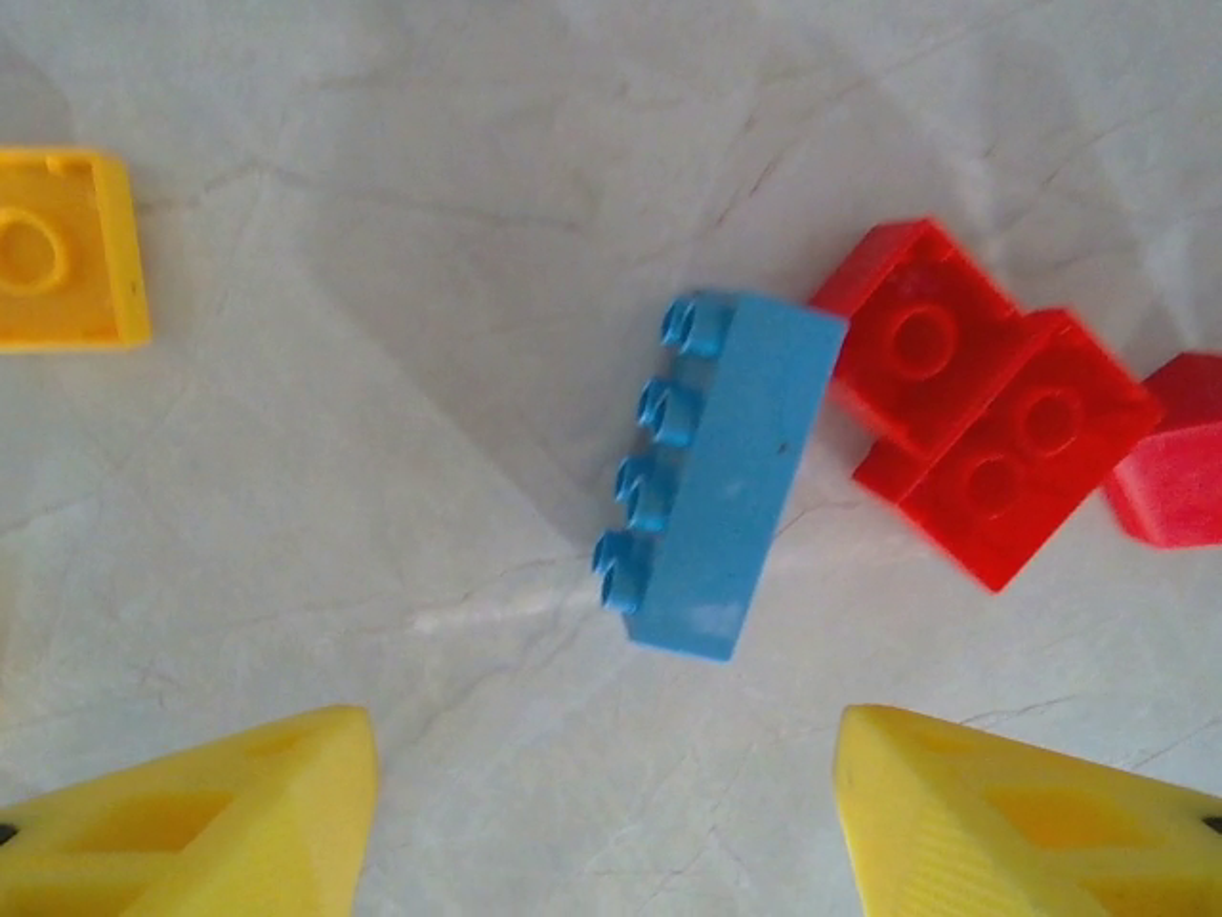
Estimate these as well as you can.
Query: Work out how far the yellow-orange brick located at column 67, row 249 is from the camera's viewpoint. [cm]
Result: 12.3 centimetres
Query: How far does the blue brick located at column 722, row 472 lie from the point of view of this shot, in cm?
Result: 12.6 centimetres
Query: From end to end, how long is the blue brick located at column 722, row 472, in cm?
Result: 6.2 centimetres
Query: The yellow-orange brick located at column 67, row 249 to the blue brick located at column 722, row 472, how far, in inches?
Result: 4.5 inches
